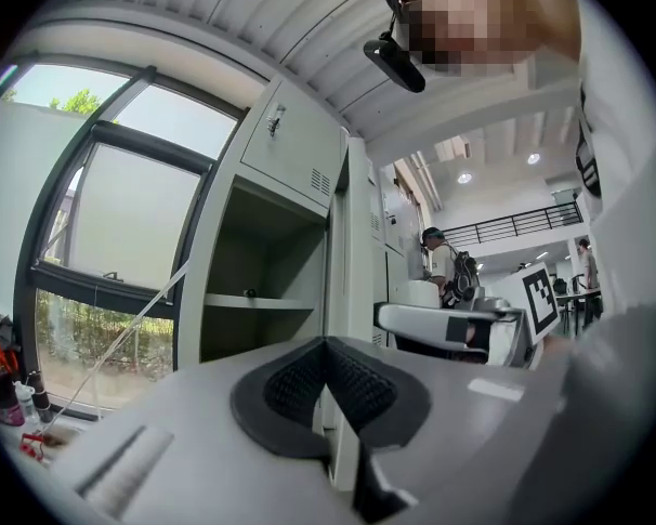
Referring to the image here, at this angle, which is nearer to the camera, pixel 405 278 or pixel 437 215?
pixel 405 278

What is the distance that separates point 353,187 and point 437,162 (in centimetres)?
578.6

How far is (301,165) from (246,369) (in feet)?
1.411

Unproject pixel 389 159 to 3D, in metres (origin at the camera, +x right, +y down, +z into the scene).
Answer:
(0.685, -1.154, 1.585)

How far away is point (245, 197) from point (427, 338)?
37.8 cm

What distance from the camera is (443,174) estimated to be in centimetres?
431.7

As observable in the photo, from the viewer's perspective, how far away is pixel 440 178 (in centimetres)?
445.4

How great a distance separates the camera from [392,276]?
2.160ft

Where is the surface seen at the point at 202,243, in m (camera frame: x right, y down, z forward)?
(-0.184, -0.028, 0.206)

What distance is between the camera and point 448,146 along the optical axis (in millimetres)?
3305

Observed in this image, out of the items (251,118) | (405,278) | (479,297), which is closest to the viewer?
(479,297)

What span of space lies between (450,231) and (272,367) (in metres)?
6.919

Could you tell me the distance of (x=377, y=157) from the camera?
1.575 metres

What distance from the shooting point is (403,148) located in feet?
4.668

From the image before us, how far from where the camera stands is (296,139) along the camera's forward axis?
0.369 m

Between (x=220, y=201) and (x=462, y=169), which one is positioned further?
(x=462, y=169)

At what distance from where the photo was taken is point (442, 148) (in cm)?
342.5

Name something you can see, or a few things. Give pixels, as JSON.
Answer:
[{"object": "tall dark-framed glass window", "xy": [126, 222]}, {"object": "white ribbed ceiling", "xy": [233, 28]}]
